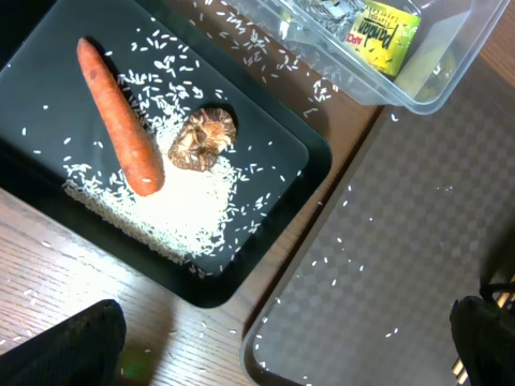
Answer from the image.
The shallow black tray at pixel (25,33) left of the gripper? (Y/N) Y
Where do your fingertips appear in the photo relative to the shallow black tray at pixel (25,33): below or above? below
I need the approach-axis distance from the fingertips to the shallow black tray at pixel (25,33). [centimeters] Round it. 23 centimetres
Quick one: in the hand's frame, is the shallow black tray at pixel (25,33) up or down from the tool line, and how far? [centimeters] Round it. 7 centimetres up
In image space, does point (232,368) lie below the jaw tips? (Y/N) Y
